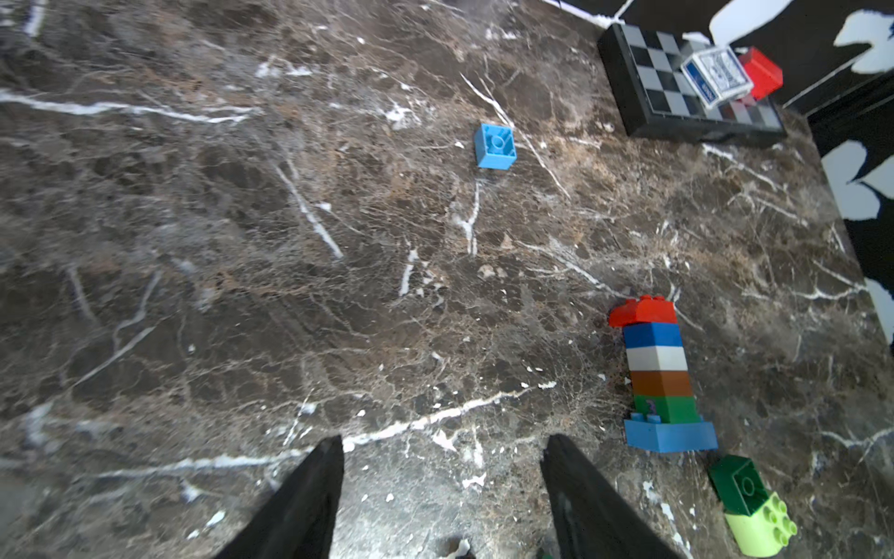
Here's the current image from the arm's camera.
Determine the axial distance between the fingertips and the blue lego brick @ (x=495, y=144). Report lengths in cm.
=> 25.9cm
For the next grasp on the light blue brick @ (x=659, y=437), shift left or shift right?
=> right
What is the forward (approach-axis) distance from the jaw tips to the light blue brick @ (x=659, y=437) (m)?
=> 0.102m
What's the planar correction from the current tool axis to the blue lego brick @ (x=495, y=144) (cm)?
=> right: 5.4cm / up: 5.4cm
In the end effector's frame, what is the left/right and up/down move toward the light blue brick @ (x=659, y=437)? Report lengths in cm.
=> right: 17.4cm / down: 13.3cm
